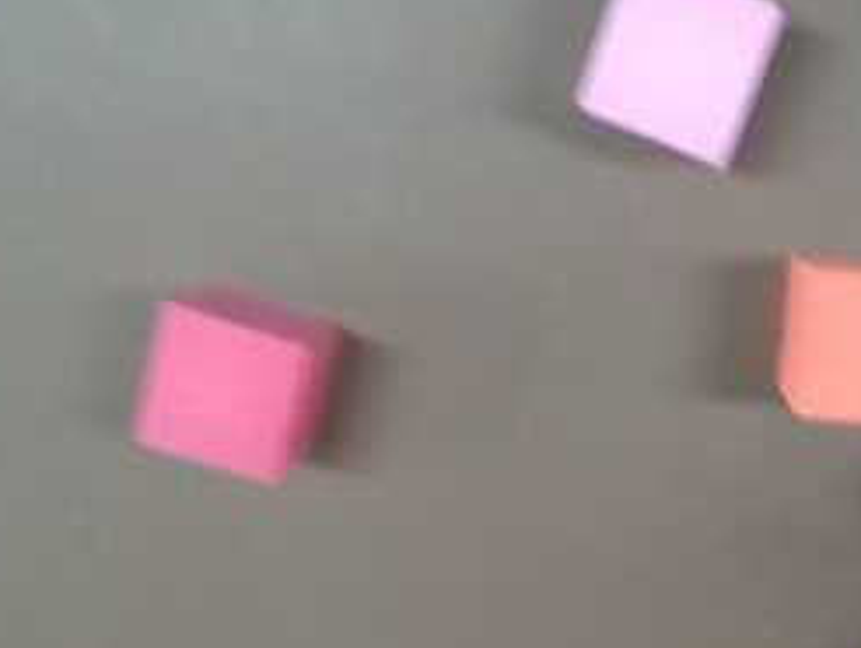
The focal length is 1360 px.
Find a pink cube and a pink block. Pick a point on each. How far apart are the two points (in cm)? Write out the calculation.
Pink cube: at (239, 376), depth ≈ 53.6 cm
Pink block: at (680, 47), depth ≈ 50.8 cm
Offset in the image plane ≈ 21.2 cm
Depth offset = 53.6 − 50.8 = 2.8 cm
Distance = √(offset in the image plane² + depth offset²) = √(21.2² + 2.8²) = 21.4 cm
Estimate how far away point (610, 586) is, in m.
0.62
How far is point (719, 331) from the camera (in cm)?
59.2
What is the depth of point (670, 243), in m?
0.58
